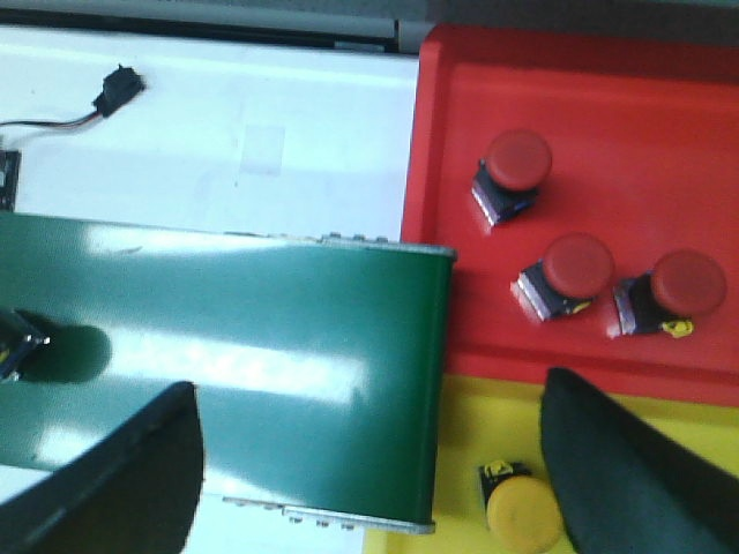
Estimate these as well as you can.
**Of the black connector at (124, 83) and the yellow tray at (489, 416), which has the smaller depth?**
The yellow tray.

